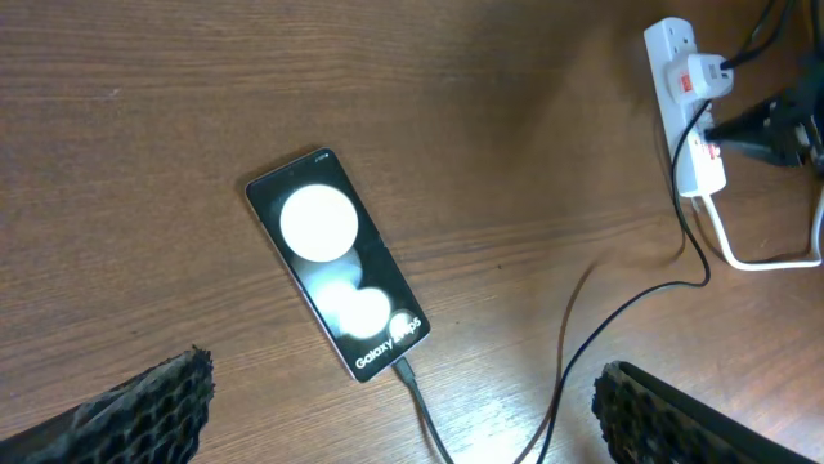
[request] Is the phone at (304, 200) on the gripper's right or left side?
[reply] left
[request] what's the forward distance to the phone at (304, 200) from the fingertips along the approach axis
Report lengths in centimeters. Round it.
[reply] 21
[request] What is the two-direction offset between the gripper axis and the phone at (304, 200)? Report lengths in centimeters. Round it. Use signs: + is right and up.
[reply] (-8, -4)
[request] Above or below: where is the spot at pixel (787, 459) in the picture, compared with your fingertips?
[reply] below
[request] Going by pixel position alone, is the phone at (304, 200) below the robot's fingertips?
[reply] no
